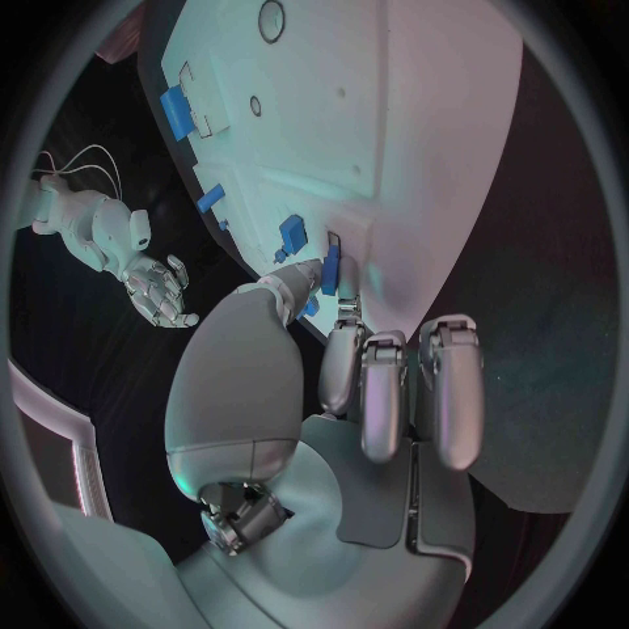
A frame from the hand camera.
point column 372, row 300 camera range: 15.9 centimeters.
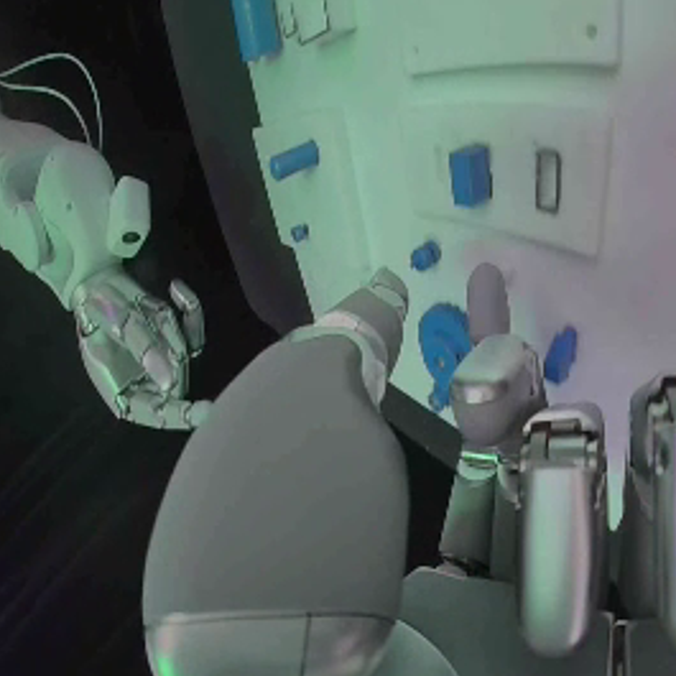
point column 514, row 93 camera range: 13.5 centimeters.
